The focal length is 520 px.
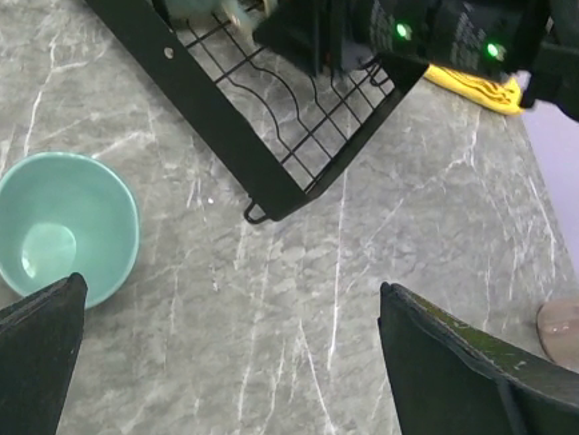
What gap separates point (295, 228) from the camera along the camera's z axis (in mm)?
477

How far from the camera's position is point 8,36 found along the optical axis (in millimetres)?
370

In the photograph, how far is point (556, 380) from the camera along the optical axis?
8.2 centimetres

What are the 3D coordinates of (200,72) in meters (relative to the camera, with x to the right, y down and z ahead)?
(-0.064, -0.104, 0.375)

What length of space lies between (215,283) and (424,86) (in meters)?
0.433

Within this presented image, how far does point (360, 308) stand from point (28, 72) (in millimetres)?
344

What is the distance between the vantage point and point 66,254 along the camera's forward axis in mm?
339

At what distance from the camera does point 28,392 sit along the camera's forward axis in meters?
0.109

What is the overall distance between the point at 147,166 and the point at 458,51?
0.236 metres

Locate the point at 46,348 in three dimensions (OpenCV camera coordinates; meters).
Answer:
(-0.057, 0.031, 0.118)

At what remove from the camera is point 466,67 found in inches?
13.06

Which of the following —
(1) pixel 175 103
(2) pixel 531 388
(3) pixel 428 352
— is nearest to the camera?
(2) pixel 531 388

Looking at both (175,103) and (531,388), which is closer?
(531,388)

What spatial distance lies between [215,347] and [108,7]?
10.53 inches

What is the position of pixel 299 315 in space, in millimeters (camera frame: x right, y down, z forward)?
(8, 84, 447)

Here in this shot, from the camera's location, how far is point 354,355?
0.469m

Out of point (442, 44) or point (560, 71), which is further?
point (442, 44)

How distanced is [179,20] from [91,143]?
0.148m

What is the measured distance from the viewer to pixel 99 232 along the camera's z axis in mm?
336

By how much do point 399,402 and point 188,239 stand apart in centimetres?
29.8

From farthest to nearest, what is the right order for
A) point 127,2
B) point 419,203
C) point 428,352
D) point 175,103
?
point 419,203 > point 175,103 > point 127,2 > point 428,352

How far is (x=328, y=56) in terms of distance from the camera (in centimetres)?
38.0

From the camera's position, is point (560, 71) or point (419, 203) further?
point (419, 203)
